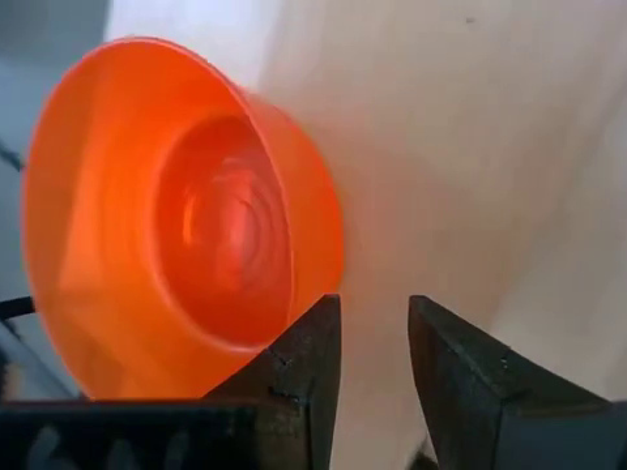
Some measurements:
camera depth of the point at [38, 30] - 186 cm.
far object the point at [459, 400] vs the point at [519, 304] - The point at [519, 304].
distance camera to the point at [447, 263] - 31 cm.
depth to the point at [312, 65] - 34 cm.
